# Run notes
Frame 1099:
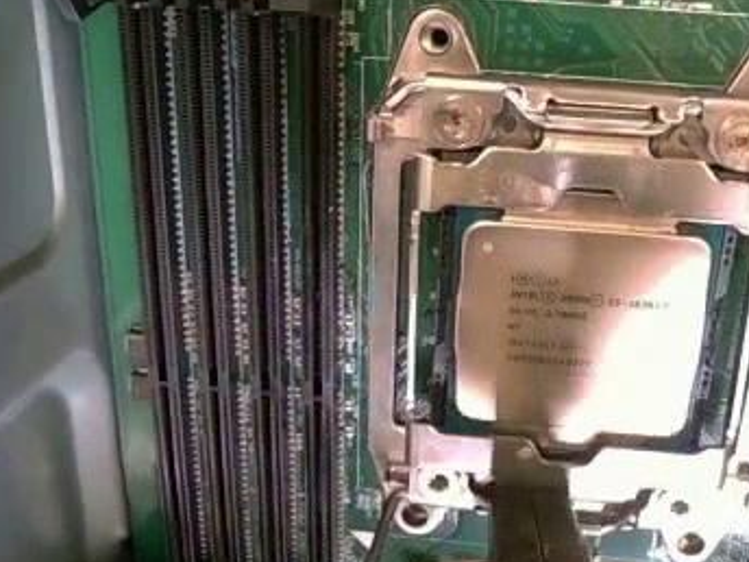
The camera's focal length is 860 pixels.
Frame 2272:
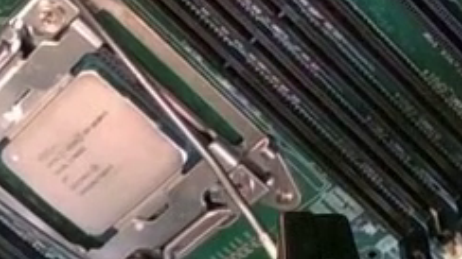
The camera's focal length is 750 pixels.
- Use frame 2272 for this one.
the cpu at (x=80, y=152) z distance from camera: 8 in
